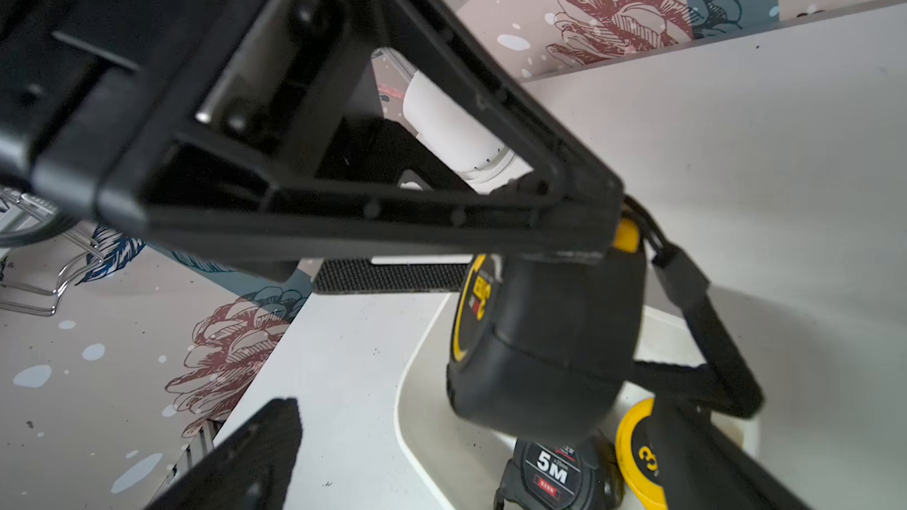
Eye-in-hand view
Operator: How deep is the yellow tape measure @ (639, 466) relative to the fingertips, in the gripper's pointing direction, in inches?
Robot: 2.9
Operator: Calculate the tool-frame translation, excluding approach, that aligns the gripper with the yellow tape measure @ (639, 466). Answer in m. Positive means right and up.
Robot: (+0.099, -0.146)
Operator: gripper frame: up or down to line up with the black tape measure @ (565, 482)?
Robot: down
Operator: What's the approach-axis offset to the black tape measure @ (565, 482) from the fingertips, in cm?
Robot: 7.2
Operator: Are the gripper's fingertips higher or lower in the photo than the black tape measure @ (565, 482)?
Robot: higher
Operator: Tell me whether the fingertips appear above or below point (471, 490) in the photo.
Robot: above
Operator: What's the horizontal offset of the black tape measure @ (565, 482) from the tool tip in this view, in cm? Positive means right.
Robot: +5.6
